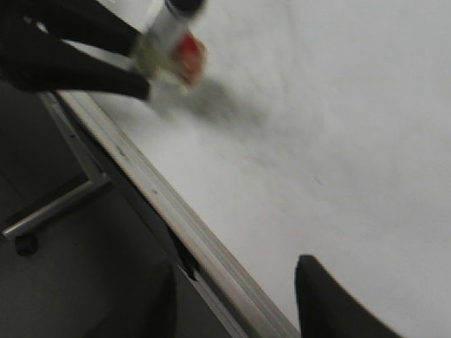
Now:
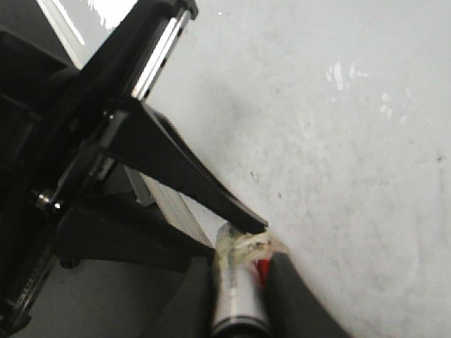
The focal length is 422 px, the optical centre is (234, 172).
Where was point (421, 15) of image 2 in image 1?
out of view
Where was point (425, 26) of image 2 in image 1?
out of view
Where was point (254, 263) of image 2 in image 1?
on the gripper
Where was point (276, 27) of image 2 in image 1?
out of view
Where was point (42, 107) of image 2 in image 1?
out of view
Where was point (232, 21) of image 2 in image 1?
out of view
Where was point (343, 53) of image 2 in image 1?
out of view
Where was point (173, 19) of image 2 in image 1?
out of view
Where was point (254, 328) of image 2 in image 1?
on the gripper
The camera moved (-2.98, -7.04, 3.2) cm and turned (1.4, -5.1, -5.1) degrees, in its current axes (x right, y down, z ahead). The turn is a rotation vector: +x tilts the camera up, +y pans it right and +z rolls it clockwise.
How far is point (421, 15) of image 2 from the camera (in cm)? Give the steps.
In image 1: out of view, so can't triangulate
Estimated depth: about 19.4 cm
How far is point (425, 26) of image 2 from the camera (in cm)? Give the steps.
In image 1: out of view, so can't triangulate
Estimated depth: about 19.2 cm
